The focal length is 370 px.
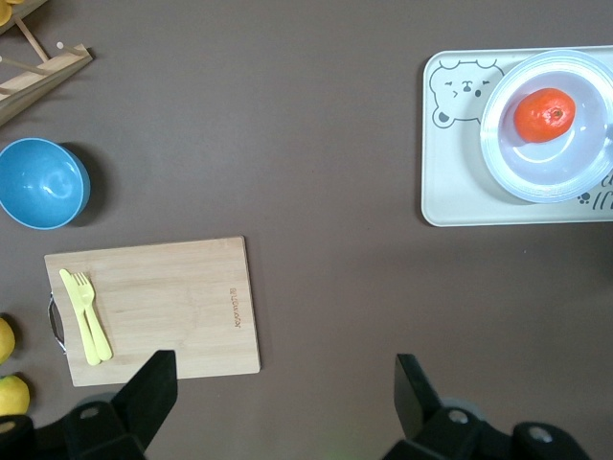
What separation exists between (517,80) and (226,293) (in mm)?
568

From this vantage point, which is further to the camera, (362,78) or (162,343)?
(162,343)

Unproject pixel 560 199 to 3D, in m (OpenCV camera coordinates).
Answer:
(0.401, -0.055, 0.587)

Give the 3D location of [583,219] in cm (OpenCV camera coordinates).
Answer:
(44.8, -2.3, 60.0)

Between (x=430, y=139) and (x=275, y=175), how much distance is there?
25.1cm

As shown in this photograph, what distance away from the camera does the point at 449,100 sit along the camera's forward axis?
57.0cm

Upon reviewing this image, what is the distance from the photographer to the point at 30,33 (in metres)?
0.556

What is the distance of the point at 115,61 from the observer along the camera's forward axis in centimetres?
56.6

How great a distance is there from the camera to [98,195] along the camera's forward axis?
0.601 meters

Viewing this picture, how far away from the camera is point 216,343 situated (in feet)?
2.069

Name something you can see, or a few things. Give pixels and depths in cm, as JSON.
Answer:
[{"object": "plate", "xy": [498, 154], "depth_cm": 58.3}]

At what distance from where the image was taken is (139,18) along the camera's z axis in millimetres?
555

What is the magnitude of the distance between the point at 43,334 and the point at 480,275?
0.759 metres

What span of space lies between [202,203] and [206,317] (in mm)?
191

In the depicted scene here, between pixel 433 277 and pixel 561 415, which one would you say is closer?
pixel 433 277

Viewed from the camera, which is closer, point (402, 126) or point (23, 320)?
point (402, 126)

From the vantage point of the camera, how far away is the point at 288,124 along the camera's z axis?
58.0cm

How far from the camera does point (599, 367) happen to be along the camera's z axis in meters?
0.644
